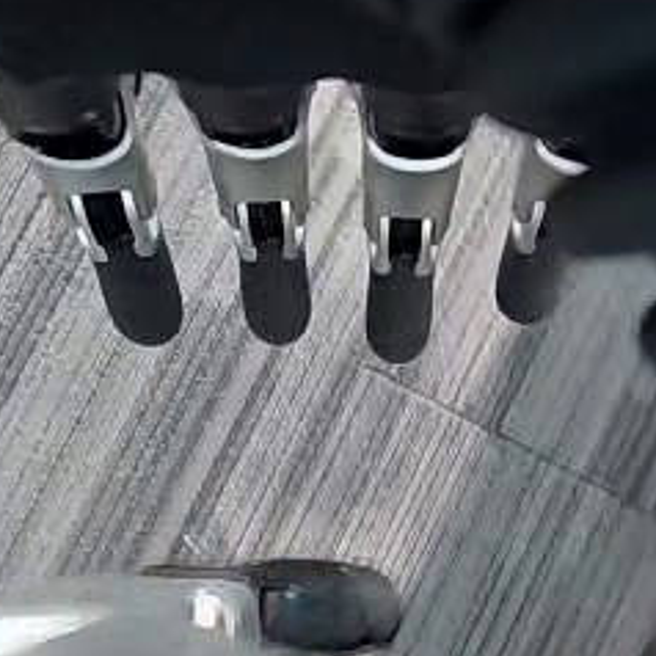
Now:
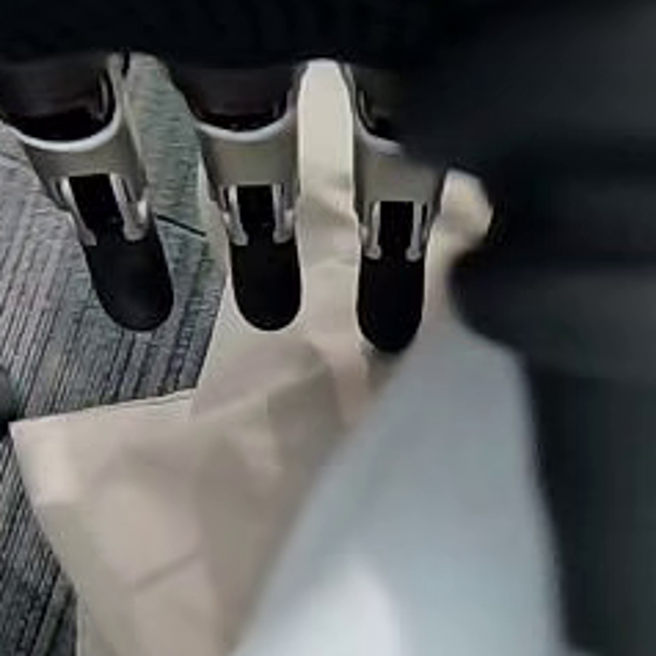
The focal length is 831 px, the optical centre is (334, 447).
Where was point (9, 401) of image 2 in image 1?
[396, 613]
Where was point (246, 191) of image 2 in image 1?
on the gripper
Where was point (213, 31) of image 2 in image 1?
on the gripper
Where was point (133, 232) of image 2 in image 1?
on the gripper
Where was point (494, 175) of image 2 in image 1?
on the gripper
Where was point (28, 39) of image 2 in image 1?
on the gripper
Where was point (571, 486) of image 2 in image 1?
on the gripper
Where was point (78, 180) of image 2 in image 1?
on the gripper
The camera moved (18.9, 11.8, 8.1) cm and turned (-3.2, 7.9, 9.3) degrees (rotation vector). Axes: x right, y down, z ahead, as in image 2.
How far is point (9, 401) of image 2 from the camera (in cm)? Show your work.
In image 1: (396, 613)
Lens distortion: small
With the camera's turn undone = (396, 613) rotated by (3.2, -7.9, -9.3) degrees = (304, 562)
Shift in x = 304 − 9 = 295 px
Pixels from centre = 304 − 334 = -30 px
Depth = (focal length × move right − pixels from centre × move ahead) / shift = (831 × 18.9 − (-30) × 8.1) / 295 = (15705.9 − (-243)) / 295 = 15948.9 / 295 = 54.1 cm
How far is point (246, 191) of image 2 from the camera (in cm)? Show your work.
In image 1: it moves with the camera, so can't triangulate
Depth ≈ 15.5 cm
